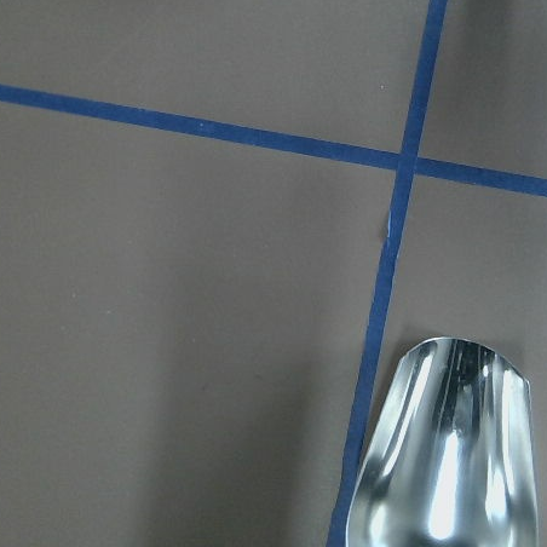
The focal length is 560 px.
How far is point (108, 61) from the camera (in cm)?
33.4
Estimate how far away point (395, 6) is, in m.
0.325
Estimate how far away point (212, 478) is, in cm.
33.0
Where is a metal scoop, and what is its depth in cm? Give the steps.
Location: (448, 477)
Endpoints: (370, 442), (531, 442)
Size in the image = 531 − 370 = 161 px
Actual size ≈ 8.9 cm
Distance = focal length × actual size ÷ size in the image = 560 × 8.9 ÷ 161 = 31.0 cm
